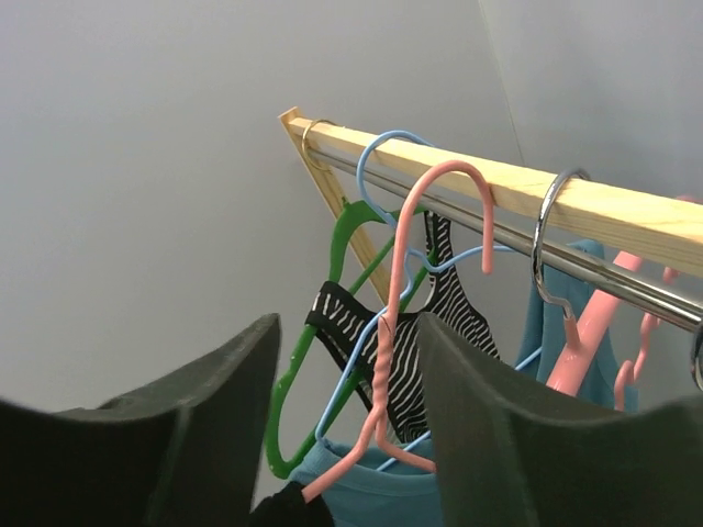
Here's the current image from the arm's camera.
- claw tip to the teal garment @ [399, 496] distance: 0.235 m
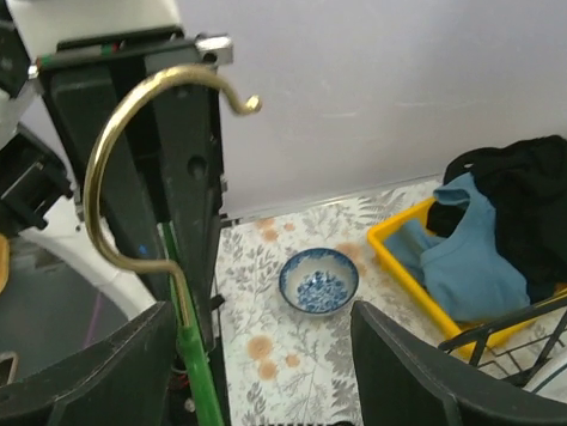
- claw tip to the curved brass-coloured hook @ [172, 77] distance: 0.090 m
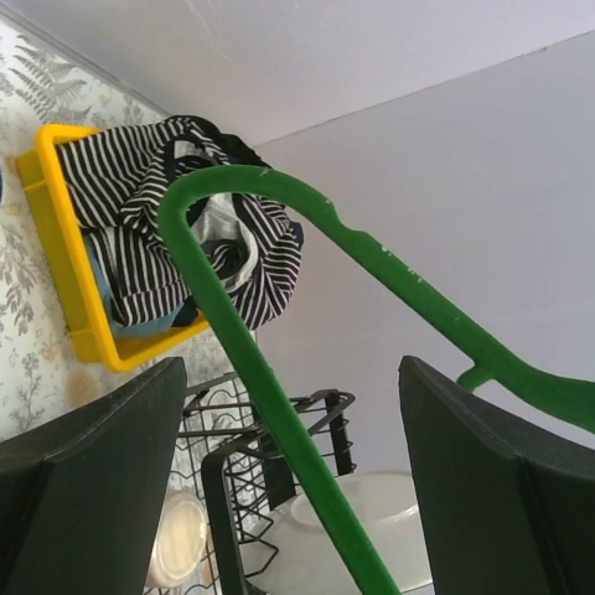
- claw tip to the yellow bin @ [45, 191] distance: 0.416 m
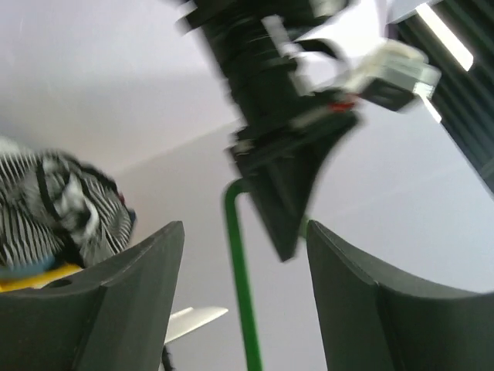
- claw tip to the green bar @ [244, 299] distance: 0.102 m
